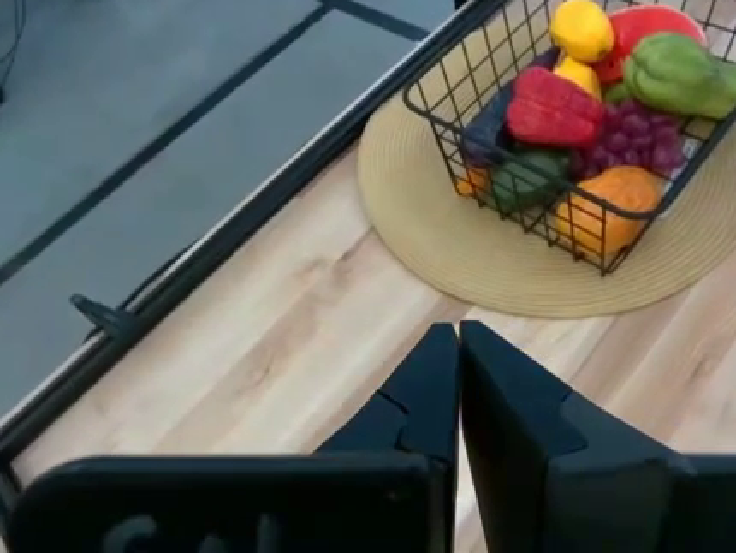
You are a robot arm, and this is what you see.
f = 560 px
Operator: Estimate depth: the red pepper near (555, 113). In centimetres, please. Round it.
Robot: 44
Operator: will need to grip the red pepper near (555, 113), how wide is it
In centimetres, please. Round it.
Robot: 7
